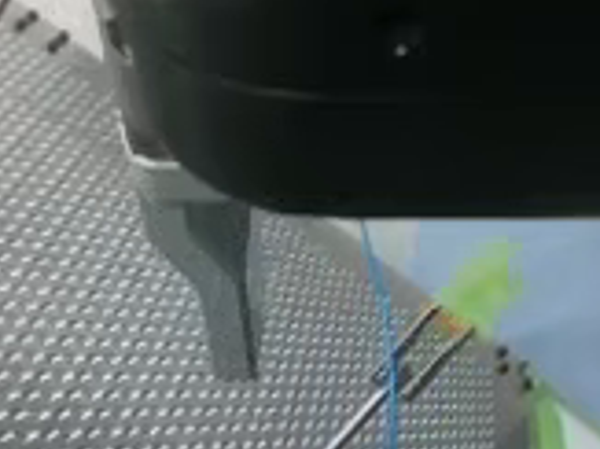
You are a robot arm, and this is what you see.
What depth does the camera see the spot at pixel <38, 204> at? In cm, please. 78.4 cm
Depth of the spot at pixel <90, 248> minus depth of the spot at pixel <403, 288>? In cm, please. -26.9 cm
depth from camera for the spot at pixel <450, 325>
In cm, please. 105.1 cm
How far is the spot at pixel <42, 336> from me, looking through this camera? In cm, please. 67.8 cm
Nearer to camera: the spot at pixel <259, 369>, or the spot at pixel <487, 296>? The spot at pixel <259, 369>
